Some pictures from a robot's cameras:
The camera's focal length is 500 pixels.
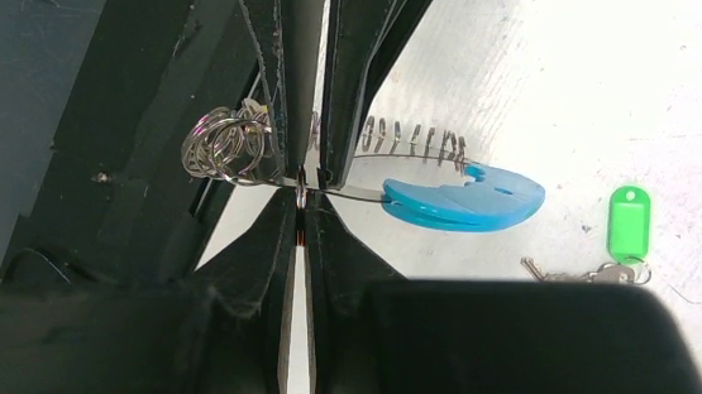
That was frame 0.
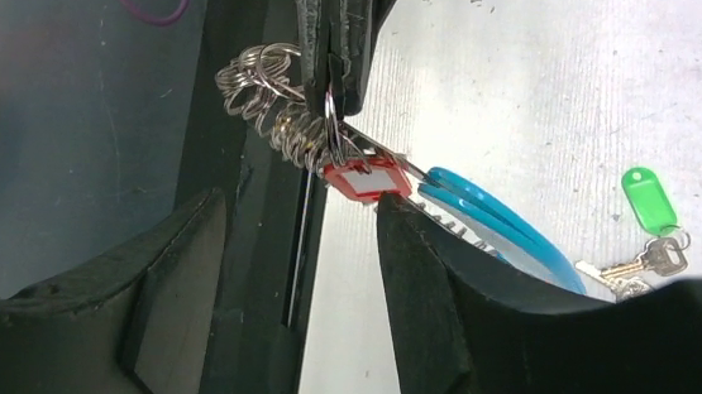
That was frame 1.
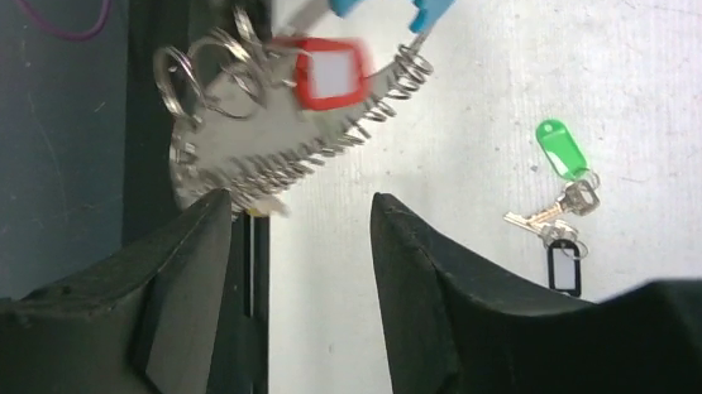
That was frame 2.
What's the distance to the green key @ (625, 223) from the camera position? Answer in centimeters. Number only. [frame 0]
30.8

